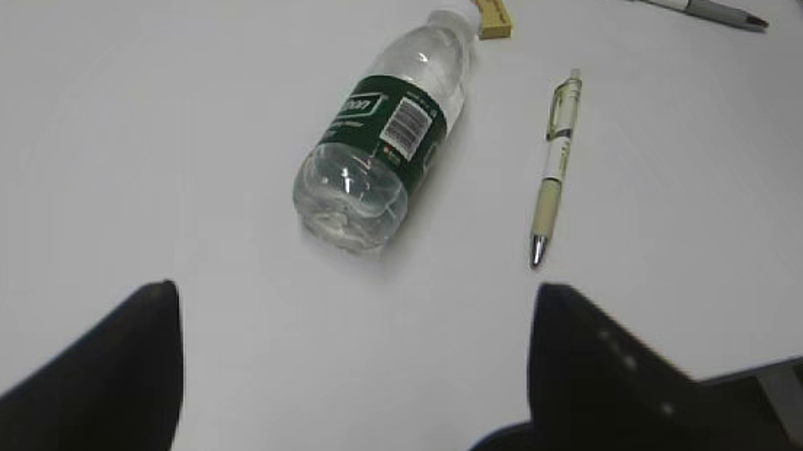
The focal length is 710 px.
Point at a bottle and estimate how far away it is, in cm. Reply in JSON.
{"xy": [358, 179], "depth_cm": 34.9}
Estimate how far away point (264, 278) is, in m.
0.37
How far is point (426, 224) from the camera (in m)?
0.39
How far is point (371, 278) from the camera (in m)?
0.37
